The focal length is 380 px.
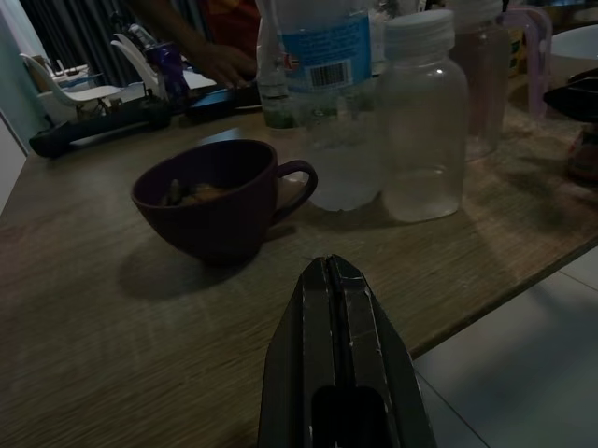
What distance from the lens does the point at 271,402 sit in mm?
65

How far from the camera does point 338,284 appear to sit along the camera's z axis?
8.8 centimetres

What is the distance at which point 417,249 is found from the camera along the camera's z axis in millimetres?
228

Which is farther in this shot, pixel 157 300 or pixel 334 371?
pixel 157 300

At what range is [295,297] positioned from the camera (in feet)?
0.290

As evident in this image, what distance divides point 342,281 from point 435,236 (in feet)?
0.540

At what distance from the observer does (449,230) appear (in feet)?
0.784

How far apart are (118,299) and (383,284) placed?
0.177m

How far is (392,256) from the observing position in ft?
0.745

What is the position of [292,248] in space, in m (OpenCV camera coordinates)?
(-0.005, 0.015, 0.255)

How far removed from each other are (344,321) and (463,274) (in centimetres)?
14.4

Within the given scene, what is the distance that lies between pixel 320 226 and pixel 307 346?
20.3cm

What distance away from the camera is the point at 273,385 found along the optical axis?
0.068 m

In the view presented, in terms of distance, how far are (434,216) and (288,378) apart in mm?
208

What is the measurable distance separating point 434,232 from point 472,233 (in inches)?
0.87

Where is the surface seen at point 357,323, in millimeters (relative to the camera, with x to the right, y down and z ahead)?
(12, 20, 75)

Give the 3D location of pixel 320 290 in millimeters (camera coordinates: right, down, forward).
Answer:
(5, 15, 87)

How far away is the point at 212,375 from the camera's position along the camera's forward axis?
16.4 centimetres

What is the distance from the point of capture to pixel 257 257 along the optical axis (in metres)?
0.255
